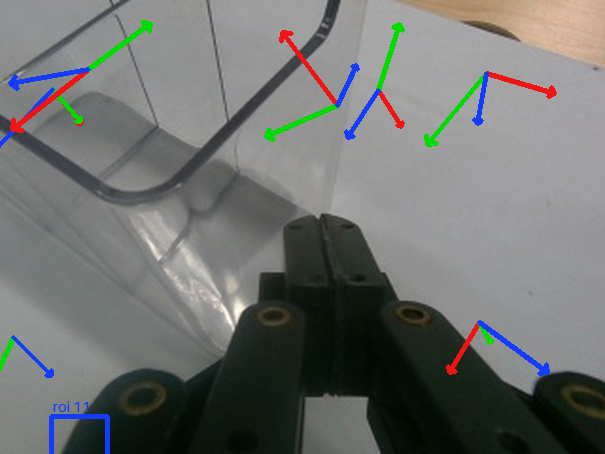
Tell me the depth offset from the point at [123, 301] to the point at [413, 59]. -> about 69 mm
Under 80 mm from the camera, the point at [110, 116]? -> no
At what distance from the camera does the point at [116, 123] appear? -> about 170 mm
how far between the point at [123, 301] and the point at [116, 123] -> about 82 mm
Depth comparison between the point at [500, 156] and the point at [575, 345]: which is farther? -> the point at [500, 156]
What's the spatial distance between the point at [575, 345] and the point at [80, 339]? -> about 154 mm
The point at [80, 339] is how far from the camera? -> about 126 mm
